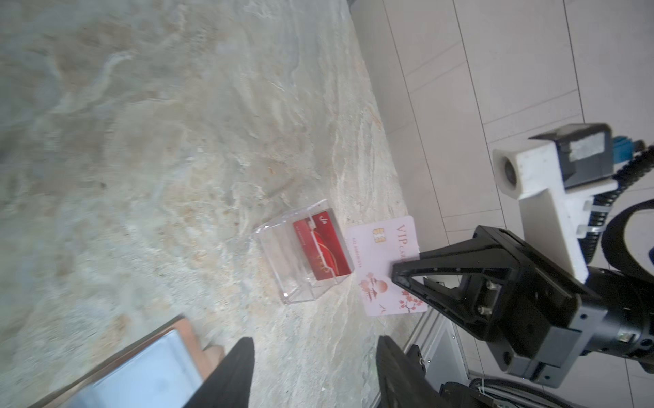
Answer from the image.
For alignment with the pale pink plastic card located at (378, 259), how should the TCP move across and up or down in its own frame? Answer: 2.2 in right; 1.4 in down
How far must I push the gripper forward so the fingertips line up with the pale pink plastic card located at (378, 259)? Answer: 4.0 in
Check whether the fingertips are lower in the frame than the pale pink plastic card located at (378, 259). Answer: yes
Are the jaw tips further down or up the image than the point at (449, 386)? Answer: up
